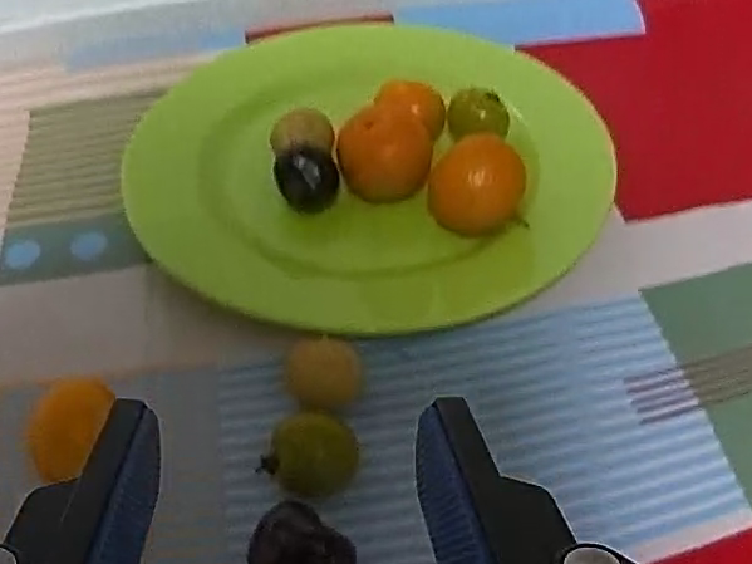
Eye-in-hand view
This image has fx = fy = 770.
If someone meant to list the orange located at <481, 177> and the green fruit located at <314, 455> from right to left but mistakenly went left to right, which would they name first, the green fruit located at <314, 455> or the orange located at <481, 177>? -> the green fruit
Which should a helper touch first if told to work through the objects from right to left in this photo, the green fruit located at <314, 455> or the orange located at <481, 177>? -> the orange
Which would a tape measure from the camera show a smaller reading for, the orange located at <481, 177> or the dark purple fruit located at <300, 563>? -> the dark purple fruit
